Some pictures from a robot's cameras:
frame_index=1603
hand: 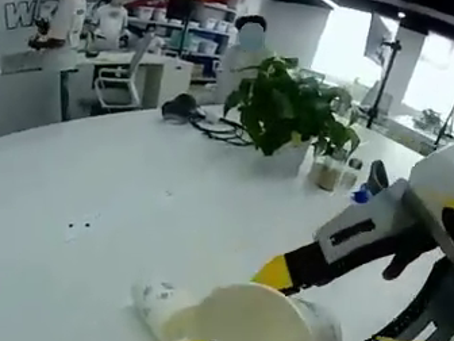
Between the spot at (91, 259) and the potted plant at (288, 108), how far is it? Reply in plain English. roughly 545 mm
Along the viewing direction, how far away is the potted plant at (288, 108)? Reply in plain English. Roughly 687 mm from the viewpoint.
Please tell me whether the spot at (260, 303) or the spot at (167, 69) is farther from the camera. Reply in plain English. The spot at (167, 69) sits farther back.
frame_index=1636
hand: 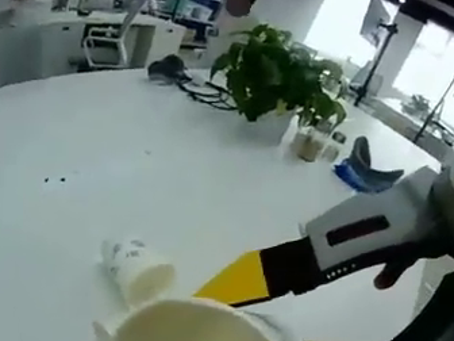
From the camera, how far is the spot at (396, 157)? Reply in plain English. Maybe 1133 mm.
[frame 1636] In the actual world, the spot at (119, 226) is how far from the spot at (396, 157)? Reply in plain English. Just about 1185 mm.
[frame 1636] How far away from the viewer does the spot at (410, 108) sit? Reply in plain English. The depth is 3378 mm.
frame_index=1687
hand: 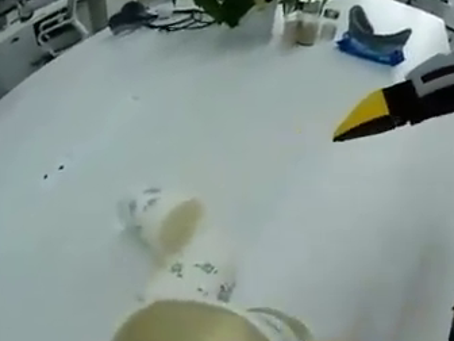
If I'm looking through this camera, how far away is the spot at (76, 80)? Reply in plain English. It's 653 mm away.
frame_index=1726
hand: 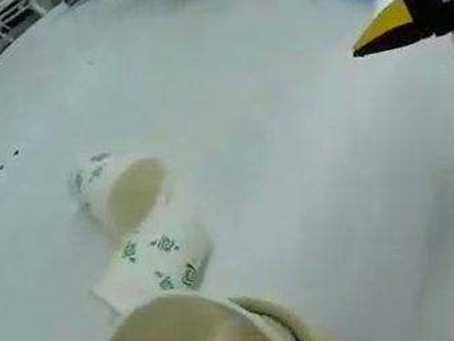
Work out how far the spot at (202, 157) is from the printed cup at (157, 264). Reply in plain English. roughly 138 mm
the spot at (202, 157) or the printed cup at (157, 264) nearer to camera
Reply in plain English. Closer: the printed cup at (157, 264)
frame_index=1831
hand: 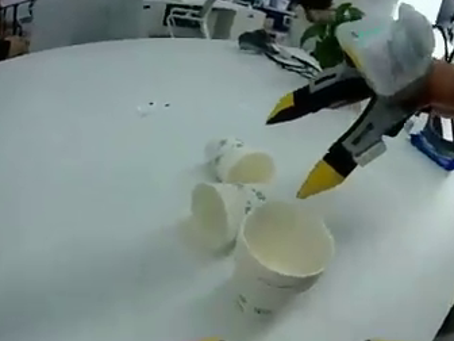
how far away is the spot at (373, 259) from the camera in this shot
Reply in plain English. Roughly 338 mm.
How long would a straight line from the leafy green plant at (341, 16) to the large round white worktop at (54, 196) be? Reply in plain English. My estimate is 828 mm.
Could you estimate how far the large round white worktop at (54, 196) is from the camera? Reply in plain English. About 333 mm.
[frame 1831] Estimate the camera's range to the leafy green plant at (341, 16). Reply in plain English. It's roughly 715 mm from the lens.
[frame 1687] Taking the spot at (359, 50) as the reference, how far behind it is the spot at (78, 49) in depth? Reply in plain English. Around 211 mm, I think.
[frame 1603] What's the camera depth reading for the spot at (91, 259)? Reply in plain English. It's about 410 mm away.
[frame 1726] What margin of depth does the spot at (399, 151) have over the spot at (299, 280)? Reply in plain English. Just about 58 mm.
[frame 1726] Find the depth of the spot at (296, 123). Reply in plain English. Maybe 305 mm.
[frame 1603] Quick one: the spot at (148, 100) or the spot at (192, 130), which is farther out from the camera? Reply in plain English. I'd go with the spot at (148, 100).
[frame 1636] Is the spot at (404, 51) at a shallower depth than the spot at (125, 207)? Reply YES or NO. NO
